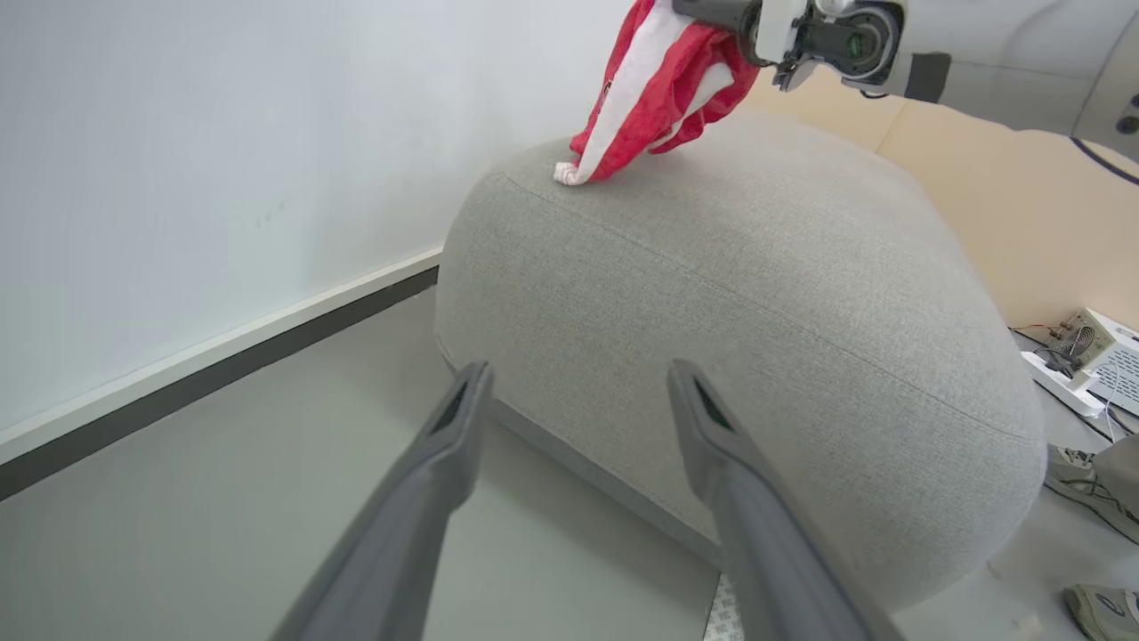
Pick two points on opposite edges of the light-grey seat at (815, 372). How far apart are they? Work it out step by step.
Actual span ~ 51.2 cm
Edges: (498, 164), (1027, 511)
Span in the image = sqrt((1027 - 498)**2 + (511 - 164)**2) = 633 px
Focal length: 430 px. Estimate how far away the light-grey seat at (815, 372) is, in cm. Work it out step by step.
Distance from the camera = focal length * actual span / span in the image = 430 * 51.2 / 633 = 34.8 cm
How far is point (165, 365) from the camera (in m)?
0.436
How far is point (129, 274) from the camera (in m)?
0.377
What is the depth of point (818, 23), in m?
0.294
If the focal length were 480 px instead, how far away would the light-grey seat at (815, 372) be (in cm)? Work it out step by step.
Distance from the camera = focal length * actual span / span in the image = 480 * 51.2 / 633 = 38.8 cm
